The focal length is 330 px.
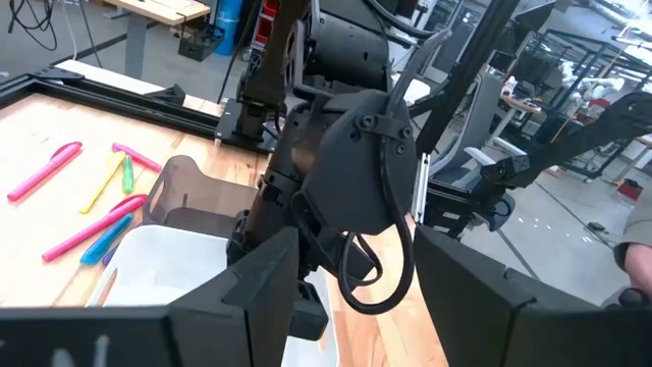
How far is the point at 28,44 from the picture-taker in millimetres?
2171

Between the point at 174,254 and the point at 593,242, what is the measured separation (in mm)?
4235

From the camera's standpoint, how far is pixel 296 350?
1.132 ft

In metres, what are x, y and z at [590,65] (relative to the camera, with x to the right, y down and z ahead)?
(3.537, -1.633, 4.406)

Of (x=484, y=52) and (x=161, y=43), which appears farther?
(x=161, y=43)

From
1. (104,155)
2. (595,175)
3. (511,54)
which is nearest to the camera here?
(104,155)

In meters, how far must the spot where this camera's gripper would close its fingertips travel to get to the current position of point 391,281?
0.42

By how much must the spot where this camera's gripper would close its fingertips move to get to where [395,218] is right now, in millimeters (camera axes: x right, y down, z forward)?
(26, -2, 70)

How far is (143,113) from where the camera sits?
61.4cm

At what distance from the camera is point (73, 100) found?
1.924 ft

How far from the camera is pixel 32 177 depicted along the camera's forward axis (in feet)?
1.33

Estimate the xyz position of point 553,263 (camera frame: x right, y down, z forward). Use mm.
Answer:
(1843, 629, 2674)

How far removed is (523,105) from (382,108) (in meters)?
5.17

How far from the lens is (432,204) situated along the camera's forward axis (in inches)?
31.11

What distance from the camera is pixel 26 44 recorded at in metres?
2.17

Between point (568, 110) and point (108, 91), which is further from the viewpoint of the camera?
point (568, 110)

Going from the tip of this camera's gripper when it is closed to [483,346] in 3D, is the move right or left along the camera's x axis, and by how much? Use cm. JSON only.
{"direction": "right", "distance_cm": 2.2}

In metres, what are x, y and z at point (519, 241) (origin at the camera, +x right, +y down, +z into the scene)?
(1.613, 0.460, 2.774)

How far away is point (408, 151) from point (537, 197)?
176.49 inches

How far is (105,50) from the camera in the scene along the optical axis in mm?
2790

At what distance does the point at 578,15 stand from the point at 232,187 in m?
5.68

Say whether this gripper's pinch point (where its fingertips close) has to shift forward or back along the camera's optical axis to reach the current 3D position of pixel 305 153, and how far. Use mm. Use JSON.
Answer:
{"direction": "forward", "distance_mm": 79}

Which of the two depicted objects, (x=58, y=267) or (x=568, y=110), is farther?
(x=568, y=110)

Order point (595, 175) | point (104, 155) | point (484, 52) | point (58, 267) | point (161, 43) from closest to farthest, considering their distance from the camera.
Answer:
point (58, 267) → point (104, 155) → point (484, 52) → point (161, 43) → point (595, 175)

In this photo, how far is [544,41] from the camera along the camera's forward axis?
178.34 inches

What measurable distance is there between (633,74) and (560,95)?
0.80 meters

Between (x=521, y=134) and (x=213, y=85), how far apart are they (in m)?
4.25
